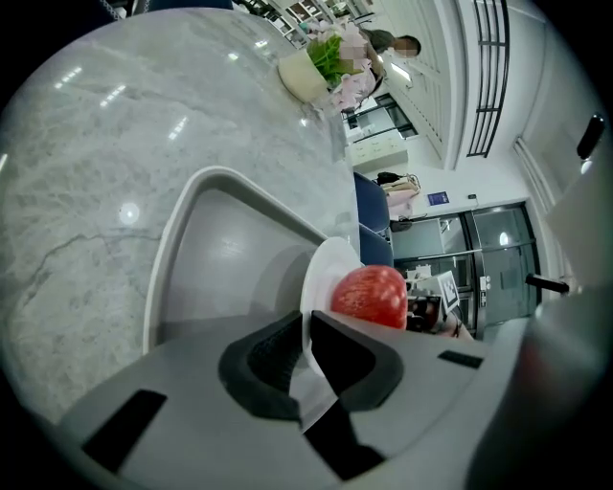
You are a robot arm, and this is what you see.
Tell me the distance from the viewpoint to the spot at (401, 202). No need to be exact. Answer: approximately 290 cm
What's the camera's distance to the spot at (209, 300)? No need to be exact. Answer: approximately 9 cm
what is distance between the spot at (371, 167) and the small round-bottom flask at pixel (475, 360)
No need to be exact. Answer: This image doesn't seem to have a small round-bottom flask in it.
